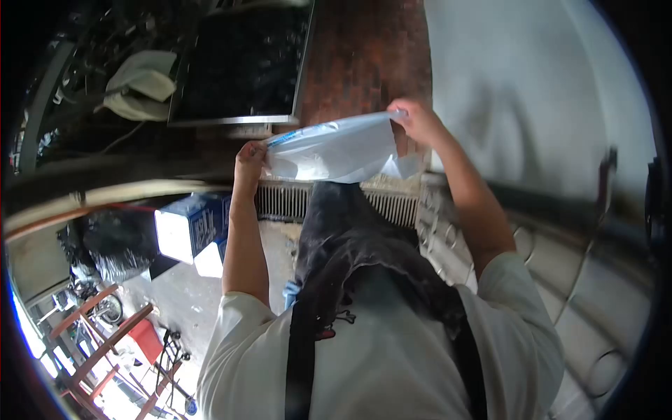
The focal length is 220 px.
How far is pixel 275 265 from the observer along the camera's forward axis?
1.545 metres

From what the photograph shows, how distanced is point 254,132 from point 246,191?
0.513 metres

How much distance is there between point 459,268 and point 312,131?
74.6 cm

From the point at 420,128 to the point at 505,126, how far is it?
0.446m

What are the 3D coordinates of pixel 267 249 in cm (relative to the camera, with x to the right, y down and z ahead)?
(-48.9, 26.8, 153.0)

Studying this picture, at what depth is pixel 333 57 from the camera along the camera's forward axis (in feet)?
3.570

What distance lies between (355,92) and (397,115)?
2.929 feet

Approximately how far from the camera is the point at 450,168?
34.8 centimetres

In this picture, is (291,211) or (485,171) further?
(291,211)

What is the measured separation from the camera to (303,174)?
1.907ft

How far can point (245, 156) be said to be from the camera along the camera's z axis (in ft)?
1.444

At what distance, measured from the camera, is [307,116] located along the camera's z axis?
3.908 feet

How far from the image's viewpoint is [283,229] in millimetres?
1475

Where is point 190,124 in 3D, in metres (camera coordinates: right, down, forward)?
(-0.613, -0.377, 0.710)

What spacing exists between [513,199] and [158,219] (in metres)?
1.379

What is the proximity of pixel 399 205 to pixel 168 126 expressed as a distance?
1478mm

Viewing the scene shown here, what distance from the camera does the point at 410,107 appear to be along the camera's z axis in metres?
0.360

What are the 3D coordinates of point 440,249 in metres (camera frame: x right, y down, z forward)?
(0.501, 0.174, 0.921)

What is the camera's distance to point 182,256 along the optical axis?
2.807 feet
